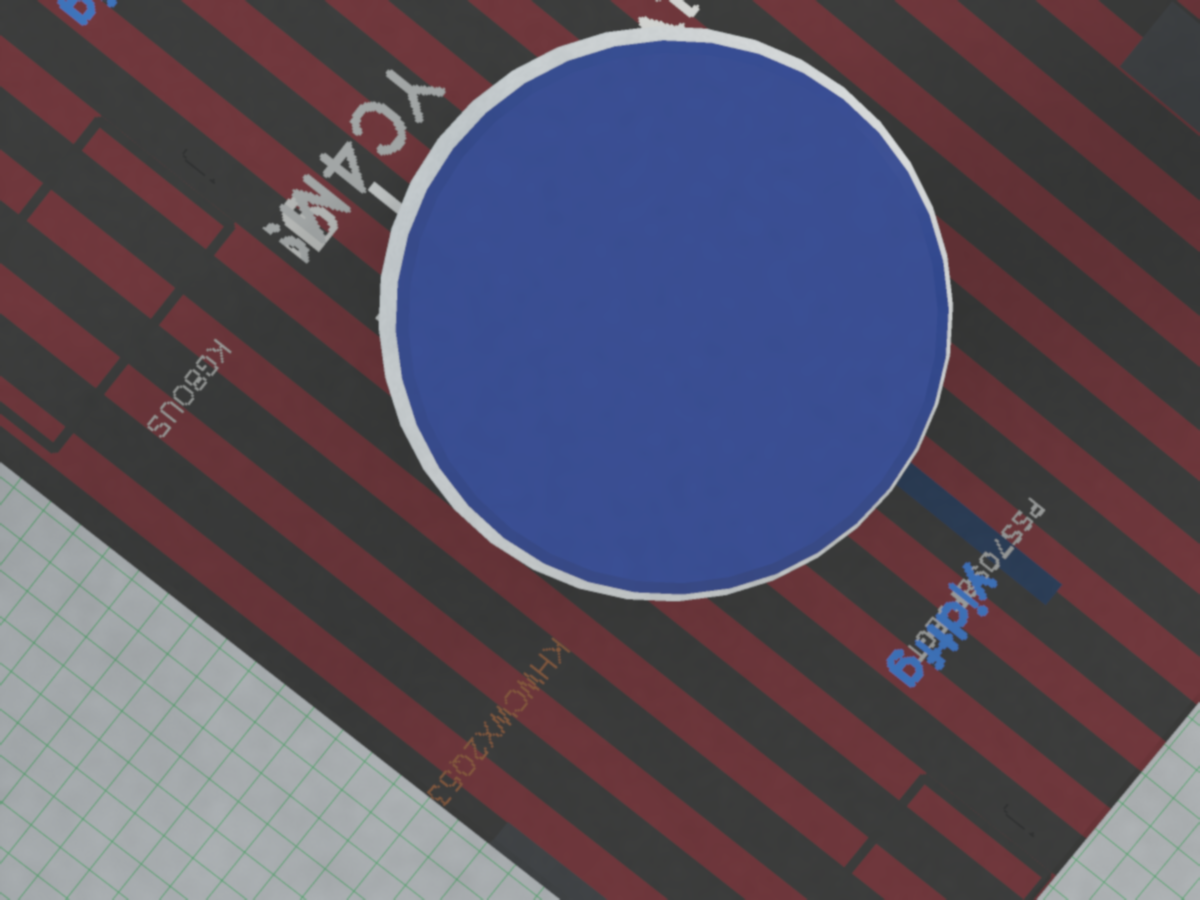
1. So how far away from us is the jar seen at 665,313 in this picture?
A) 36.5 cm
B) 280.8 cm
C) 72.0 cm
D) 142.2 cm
A
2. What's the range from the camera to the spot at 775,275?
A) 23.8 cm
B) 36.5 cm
B
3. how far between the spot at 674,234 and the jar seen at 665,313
1.2 cm
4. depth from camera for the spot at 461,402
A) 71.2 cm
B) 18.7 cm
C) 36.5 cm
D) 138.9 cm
C
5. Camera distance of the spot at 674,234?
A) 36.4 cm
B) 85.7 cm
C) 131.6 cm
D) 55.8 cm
A
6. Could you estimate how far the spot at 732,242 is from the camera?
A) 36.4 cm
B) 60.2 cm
A
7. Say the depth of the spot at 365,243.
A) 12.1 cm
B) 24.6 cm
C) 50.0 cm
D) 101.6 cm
C
